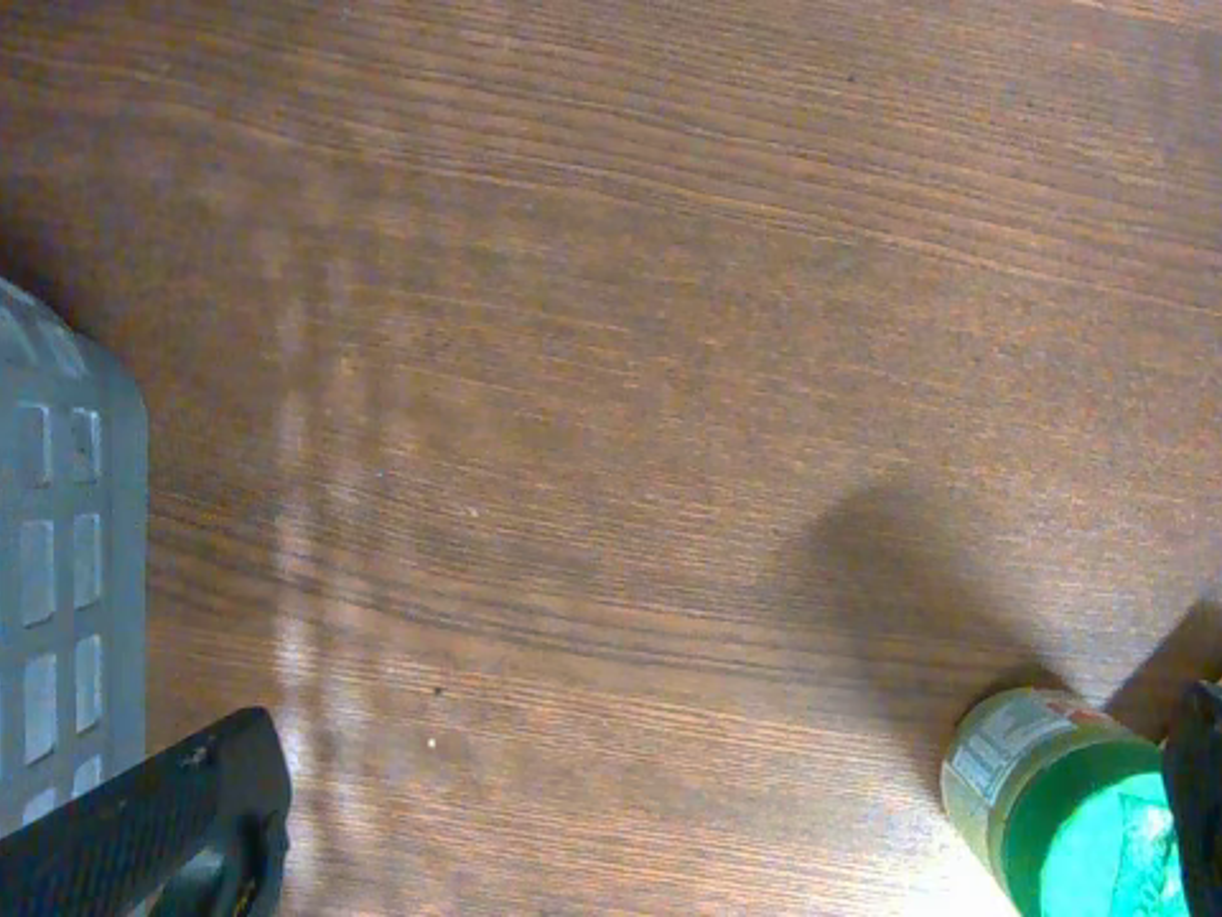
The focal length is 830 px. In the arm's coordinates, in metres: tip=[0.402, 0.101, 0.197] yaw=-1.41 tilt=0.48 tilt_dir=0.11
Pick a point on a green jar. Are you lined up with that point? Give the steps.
Green jar: at (1052, 775)
Spot straight below the gripper: (685, 564)
Error right in the picture ≈ 0.107 m
Error up in the picture ≈ -0.053 m
Picture right, in the arm's axes = (cos(yaw), sin(yaw)) = (cos(-1.41), sin(-1.41)) = (0.160, -0.987)
Picture up, in the arm's axes = (-sin(yaw), cos(yaw)) = (0.987, 0.160)
Move = error right * picture right + error up * picture up = 0.107 * (0.160, -0.987) + (-0.053) * (0.987, 0.160) = (-0.035, -0.114) m
Goal = tip + move = (0.402, 0.101) + (-0.035, -0.114) = (0.367, -0.013) m
Length of the move = sqrt((-0.035)^2 + (-0.114)^2) = 0.119 m
Lined up (within 0.02 m)? 0.119 >= 0.02, so no
